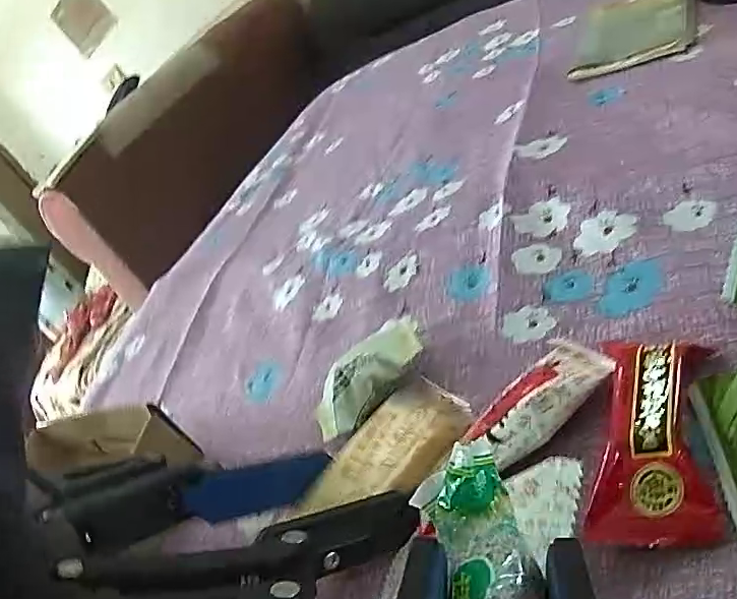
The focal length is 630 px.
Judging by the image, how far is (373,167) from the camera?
437 millimetres

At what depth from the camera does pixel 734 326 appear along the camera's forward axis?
0.160 meters

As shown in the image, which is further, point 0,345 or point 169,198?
point 169,198

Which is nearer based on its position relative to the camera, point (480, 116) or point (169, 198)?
point (480, 116)

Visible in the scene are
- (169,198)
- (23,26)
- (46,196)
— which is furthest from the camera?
(23,26)

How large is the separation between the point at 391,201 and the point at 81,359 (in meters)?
2.068

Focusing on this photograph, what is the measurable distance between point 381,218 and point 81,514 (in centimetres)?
23.5

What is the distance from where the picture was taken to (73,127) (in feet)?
8.843

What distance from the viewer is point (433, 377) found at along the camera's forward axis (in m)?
0.230

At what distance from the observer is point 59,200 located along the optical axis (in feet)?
4.129

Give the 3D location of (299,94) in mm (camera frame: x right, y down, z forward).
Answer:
(-212, -584, 1717)

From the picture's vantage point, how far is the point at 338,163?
496 millimetres

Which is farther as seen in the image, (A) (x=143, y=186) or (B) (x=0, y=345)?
(A) (x=143, y=186)

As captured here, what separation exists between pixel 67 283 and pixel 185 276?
3.024 metres

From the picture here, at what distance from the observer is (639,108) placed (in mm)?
278

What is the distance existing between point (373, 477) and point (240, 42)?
5.380 feet

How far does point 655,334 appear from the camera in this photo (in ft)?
0.587

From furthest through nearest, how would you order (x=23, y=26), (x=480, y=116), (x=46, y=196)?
(x=23, y=26) → (x=46, y=196) → (x=480, y=116)

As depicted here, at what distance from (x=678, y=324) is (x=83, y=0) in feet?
8.529

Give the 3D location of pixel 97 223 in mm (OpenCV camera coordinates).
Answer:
(-607, -183, 1297)

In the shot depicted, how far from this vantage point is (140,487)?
0.194 metres

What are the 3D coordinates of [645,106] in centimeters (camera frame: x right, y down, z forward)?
(13.0, -9.9, 27.7)

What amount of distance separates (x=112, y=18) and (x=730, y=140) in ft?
8.139
